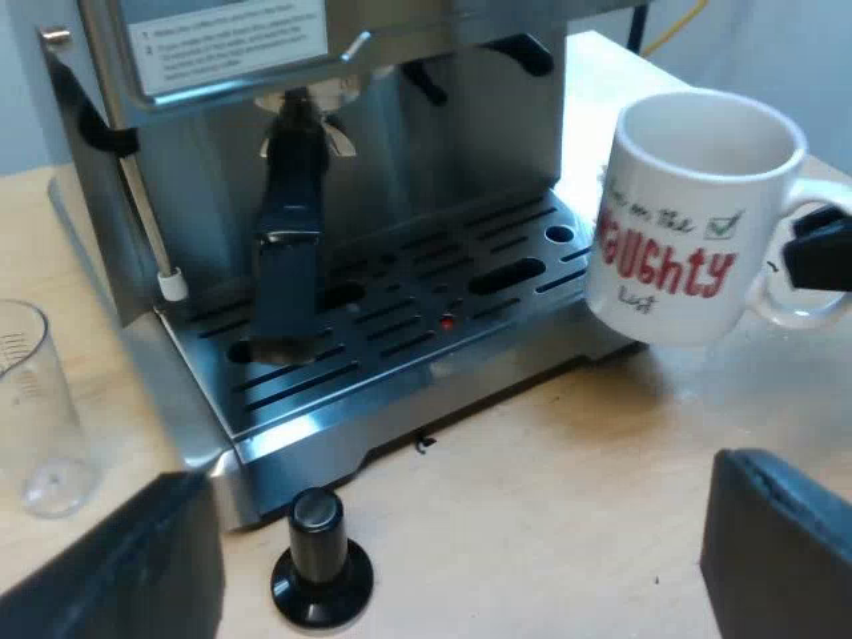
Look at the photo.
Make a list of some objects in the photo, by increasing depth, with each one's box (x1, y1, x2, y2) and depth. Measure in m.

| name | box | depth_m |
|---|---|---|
| silver espresso machine | [16, 0, 638, 529] | 0.287 |
| black portafilter | [248, 89, 330, 366] | 0.289 |
| black coffee tamper | [272, 489, 373, 630] | 0.375 |
| clear measuring cup | [0, 301, 99, 518] | 0.394 |

